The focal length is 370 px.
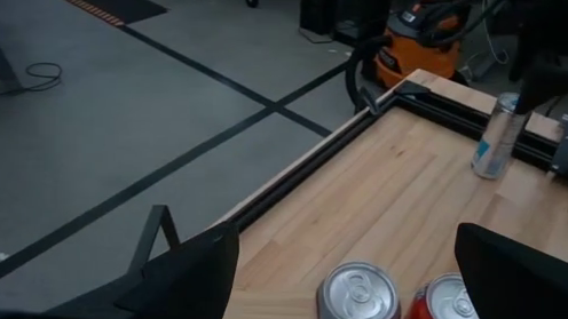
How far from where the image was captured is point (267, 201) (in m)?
0.54

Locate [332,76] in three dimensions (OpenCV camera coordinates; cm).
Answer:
(34.0, -57.4, 256.3)

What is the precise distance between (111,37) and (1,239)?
6.083ft

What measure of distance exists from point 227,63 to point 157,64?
46.4 centimetres

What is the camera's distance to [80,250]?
148.9cm

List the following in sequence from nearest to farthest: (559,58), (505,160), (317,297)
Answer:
(317,297), (559,58), (505,160)

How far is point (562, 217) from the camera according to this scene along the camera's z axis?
52.6 cm

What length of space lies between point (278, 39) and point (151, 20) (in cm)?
107.4

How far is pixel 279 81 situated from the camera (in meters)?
2.48

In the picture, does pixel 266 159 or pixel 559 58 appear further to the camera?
pixel 266 159

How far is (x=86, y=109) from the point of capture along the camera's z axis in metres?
2.21

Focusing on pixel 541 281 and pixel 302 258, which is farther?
pixel 302 258

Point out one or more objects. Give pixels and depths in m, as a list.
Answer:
- slim can [496,137]: 0.538 m

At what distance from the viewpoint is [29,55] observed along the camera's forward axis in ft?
8.70

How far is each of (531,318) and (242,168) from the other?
70.61 inches

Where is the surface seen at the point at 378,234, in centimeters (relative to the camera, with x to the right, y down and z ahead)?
(13.2, 10.5, 50.5)

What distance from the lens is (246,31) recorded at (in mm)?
3065

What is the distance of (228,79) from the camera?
2.49 m
